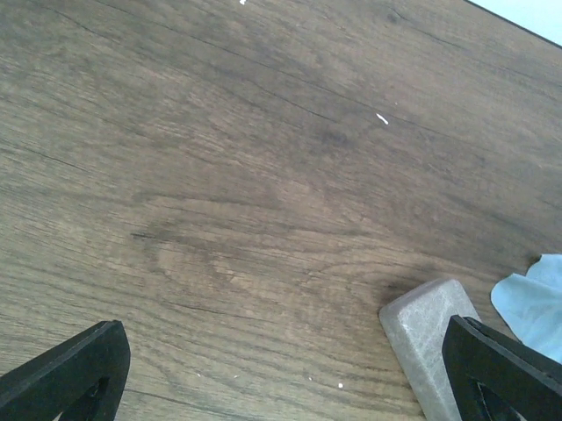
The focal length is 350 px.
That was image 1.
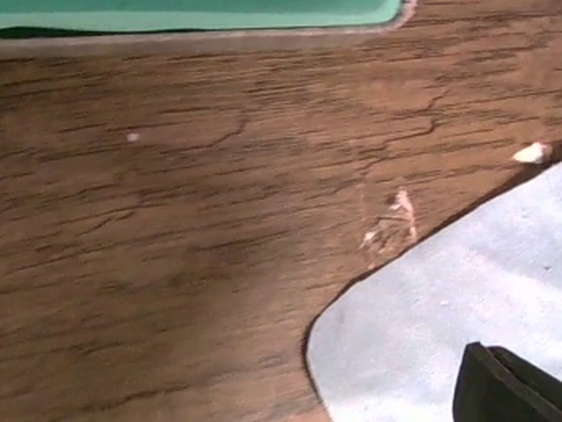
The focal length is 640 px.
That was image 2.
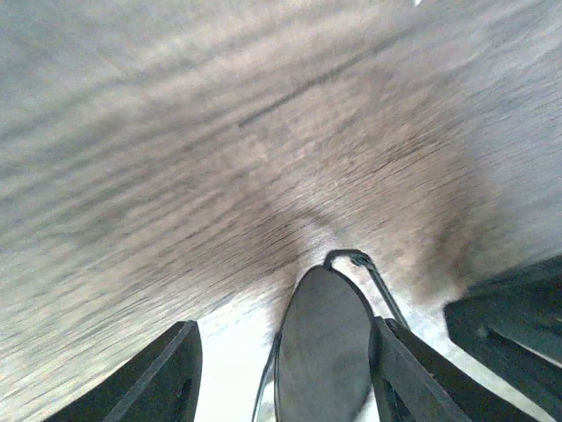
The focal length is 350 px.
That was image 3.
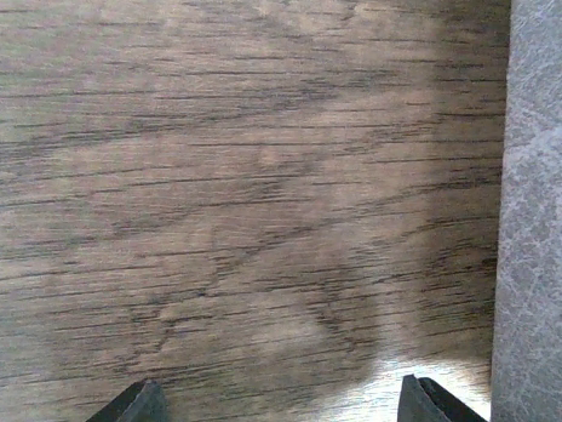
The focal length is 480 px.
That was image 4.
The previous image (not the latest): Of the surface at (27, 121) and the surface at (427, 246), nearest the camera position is the surface at (27, 121).
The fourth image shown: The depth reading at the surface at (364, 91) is 9.8 centimetres.
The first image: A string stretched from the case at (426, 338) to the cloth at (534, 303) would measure 16.2 centimetres.
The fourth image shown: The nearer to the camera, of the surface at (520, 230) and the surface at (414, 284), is the surface at (520, 230).
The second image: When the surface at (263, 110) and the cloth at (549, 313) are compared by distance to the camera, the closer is the surface at (263, 110).
